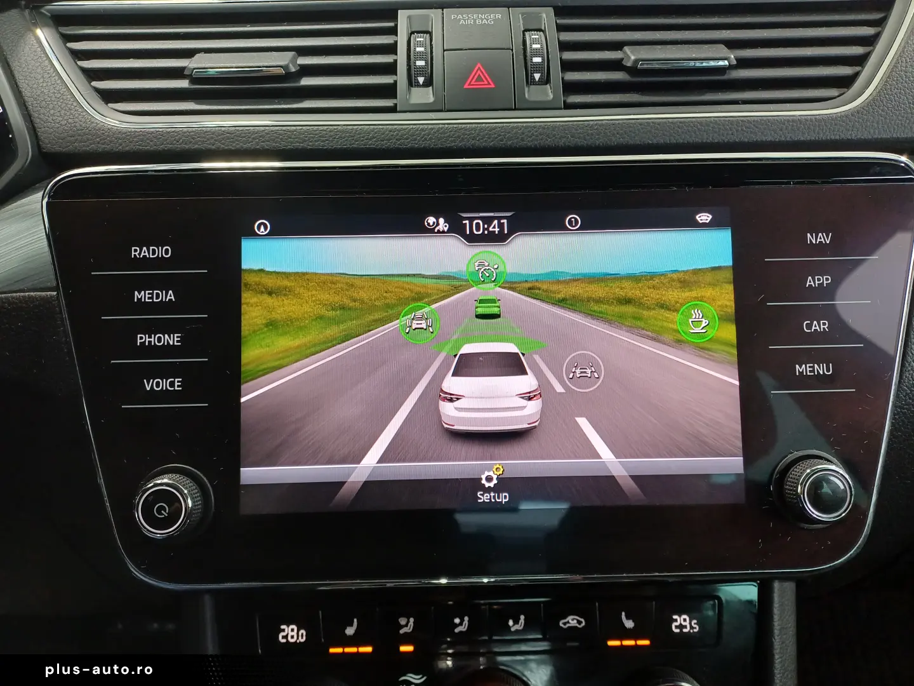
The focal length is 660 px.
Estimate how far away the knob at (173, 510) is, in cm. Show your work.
Edge pixels: (134, 506), (203, 506)
True span ~ 2.3 cm
Apparent span = 203 - 134 = 69 px
Distance = focal length * true span / apparent span = 660 * 2.3 / 69 = 22.0 cm
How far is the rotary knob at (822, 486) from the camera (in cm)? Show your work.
Edge pixels: (782, 489), (852, 489)
True span ~ 2.4 cm
Apparent span = 852 - 782 = 70 px
Distance = focal length * true span / apparent span = 660 * 2.4 / 70 = 22.6 cm
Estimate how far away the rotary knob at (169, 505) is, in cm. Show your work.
Edge pixels: (134, 505), (203, 505)
True span ~ 2.3 cm
Apparent span = 203 - 134 = 69 px
Distance = focal length * true span / apparent span = 660 * 2.3 / 69 = 22.0 cm
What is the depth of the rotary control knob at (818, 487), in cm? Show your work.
Edge pixels: (783, 491), (853, 492)
True span ~ 2.4 cm
Apparent span = sqrt((853 - 783)**2 + (492 - 491)**2) = 70 px
Distance = focal length * true span / apparent span = 660 * 2.4 / 70 = 22.6 cm
